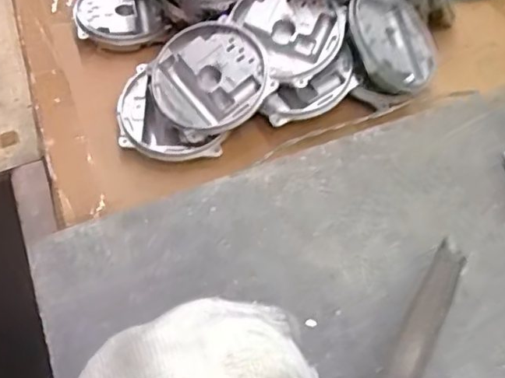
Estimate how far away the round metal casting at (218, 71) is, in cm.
54.0
